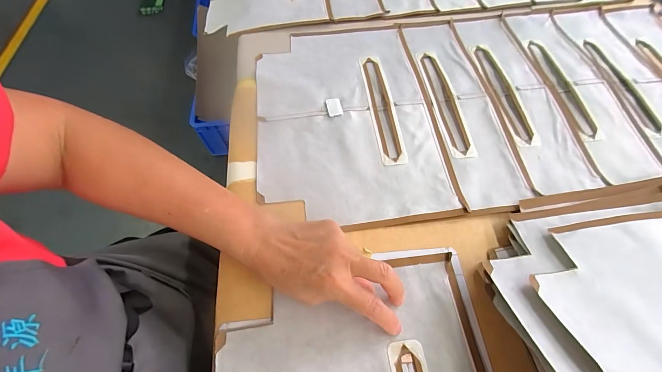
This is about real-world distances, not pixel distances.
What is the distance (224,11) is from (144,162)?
417 mm

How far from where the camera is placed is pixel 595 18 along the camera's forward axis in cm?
51.0

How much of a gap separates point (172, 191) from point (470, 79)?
0.408 m

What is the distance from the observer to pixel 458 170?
381 mm

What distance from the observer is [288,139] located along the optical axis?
40.6 cm

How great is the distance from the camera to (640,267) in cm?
28.0

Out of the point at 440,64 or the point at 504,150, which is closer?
the point at 504,150

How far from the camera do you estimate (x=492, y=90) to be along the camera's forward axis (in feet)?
1.421

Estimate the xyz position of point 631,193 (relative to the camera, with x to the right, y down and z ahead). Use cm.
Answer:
(32.9, 0.8, 34.2)

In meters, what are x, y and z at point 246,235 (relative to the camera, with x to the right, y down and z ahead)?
(-0.079, 0.046, 0.290)

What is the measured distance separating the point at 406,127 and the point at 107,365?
378mm

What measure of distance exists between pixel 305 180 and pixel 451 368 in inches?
9.53

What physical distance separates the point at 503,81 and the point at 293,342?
437 millimetres

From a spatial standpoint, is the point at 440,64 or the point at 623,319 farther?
the point at 440,64

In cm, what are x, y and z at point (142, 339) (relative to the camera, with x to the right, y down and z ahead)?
(-17.7, 14.5, 29.3)

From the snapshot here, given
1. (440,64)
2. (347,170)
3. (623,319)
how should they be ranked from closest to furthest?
(623,319) < (347,170) < (440,64)

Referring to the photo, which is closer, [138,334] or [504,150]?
[138,334]

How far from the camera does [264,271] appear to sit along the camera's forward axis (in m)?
0.287

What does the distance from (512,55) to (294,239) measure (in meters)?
0.432

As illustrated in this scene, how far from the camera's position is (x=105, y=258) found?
396mm

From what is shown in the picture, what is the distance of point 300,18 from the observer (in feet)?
1.749

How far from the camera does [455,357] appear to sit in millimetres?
286

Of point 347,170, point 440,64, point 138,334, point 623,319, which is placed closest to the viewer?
point 623,319
